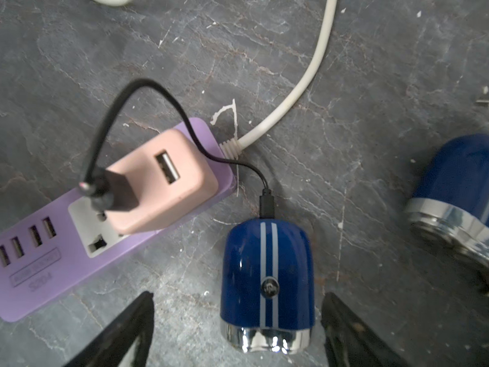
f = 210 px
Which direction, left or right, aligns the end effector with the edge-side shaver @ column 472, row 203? right
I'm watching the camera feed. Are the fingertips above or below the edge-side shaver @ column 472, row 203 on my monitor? Below.
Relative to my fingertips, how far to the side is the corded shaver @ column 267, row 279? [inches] right 0.6
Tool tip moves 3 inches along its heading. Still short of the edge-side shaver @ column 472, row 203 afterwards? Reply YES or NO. NO.
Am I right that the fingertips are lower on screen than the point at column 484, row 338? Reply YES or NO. NO.
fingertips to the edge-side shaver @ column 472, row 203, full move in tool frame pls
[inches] right 5.0 / up 1.1 / forward 1.4
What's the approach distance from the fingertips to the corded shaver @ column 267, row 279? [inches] 0.7
